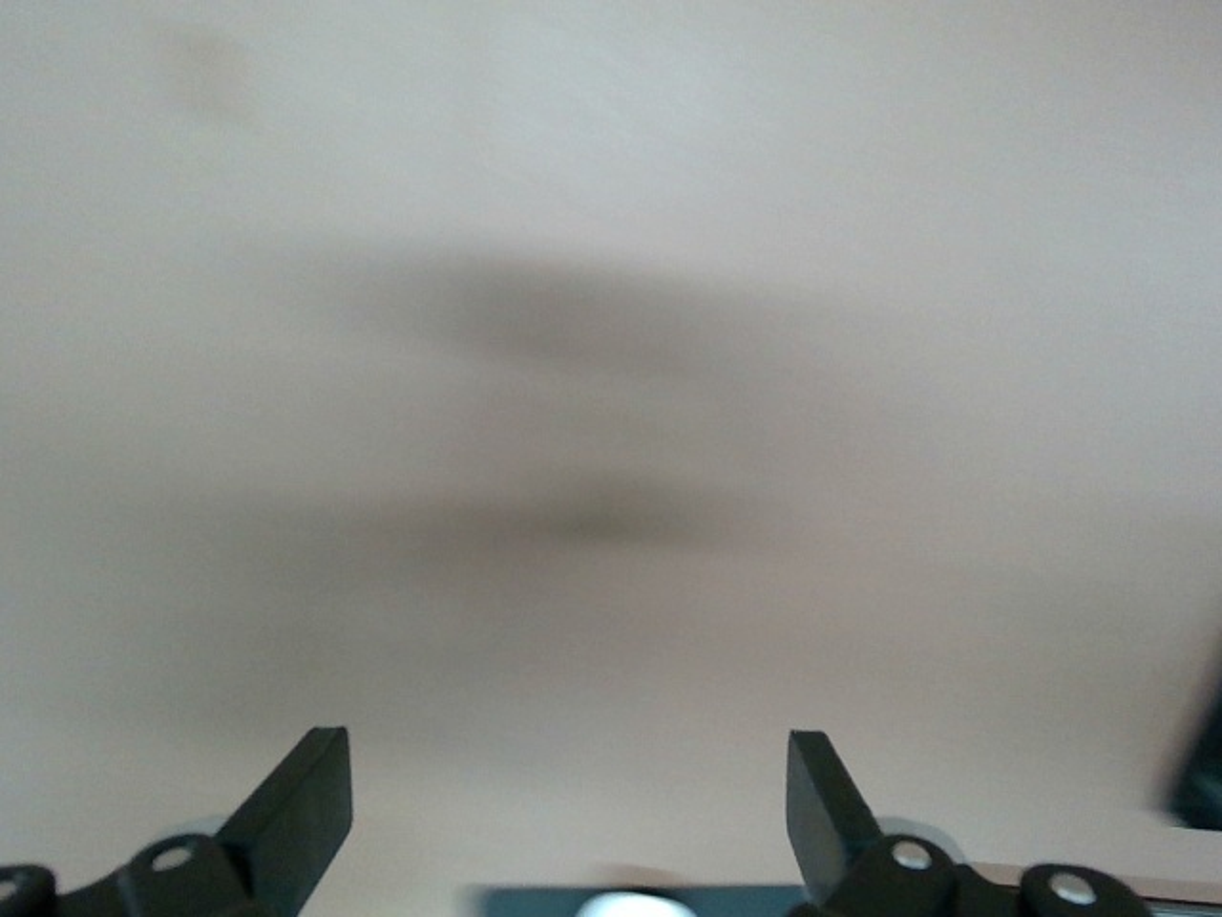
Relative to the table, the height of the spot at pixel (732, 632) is 0.000 m.
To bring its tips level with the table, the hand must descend 0.185 m.
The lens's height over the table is 0.316 m.
